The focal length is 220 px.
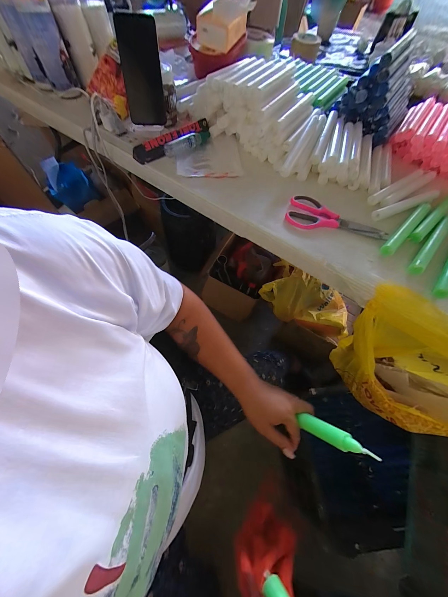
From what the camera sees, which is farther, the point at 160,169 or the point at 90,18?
the point at 90,18

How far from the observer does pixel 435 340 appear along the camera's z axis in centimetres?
37.3

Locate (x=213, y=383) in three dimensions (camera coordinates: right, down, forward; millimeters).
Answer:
(-22, 175, 454)

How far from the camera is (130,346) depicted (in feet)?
0.676

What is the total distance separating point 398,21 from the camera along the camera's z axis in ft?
3.395

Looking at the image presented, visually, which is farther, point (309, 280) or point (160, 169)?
point (309, 280)

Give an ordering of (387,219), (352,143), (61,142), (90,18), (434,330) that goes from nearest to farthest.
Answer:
(434,330) < (387,219) < (352,143) < (90,18) < (61,142)

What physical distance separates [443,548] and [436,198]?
2.534 feet

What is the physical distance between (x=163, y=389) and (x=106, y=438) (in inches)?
2.78

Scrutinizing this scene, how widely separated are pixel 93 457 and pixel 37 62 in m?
0.972

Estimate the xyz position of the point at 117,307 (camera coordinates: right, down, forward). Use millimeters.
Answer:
(-94, 8, 195)

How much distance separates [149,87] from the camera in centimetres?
48.0

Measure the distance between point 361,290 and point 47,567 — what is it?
18.27 inches

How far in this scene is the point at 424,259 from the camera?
16.09 inches

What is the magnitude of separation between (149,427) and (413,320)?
0.435 m

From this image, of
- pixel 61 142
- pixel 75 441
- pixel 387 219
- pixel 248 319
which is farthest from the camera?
pixel 61 142

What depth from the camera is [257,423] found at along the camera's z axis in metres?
0.346

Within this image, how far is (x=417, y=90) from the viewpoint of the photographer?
0.822 meters

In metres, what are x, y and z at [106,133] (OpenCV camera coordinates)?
(-0.282, -0.396, 0.530)

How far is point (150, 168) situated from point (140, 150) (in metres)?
0.040

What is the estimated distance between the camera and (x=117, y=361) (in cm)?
18.9

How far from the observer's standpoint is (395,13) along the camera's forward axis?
1.012 meters

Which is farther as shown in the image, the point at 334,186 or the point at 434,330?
the point at 334,186
